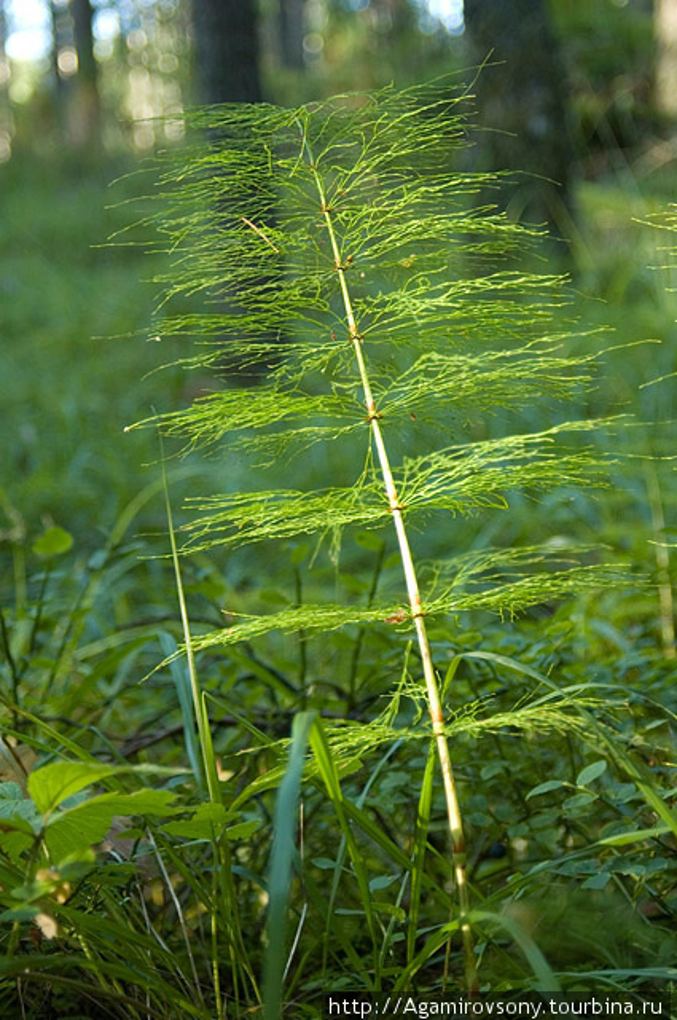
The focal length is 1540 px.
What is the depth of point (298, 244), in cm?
83.9
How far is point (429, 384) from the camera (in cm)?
82.3
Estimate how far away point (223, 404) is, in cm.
82.6
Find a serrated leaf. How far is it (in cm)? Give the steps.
Position in the image: (80, 780)
Edges: (29, 788), (183, 770)
Size in the image = sqrt((183 - 29)**2 + (788 - 770)**2) = 155 px
Physical size ~ 6.7 cm
Depth = focal length * physical size / size in the image = 1540 * 6.7 / 155 = 66.6 cm
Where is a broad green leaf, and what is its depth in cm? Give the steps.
Position in the image: (99, 819)
Edges: (45, 840), (174, 794)
Size in the image = sqrt((174 - 45)**2 + (840 - 794)**2) = 137 px
Physical size ~ 6.5 cm
Depth = focal length * physical size / size in the image = 1540 * 6.5 / 137 = 73.1 cm
